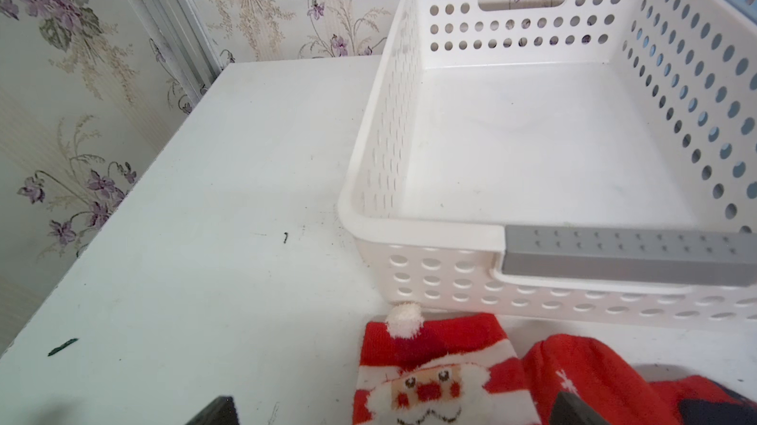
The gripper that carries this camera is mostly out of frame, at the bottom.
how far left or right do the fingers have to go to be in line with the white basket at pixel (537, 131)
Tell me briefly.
Just about 11.9 cm right.
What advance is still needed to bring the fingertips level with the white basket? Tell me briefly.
21.3 cm along the approach axis.
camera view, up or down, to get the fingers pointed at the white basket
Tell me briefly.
Up from the camera's view.
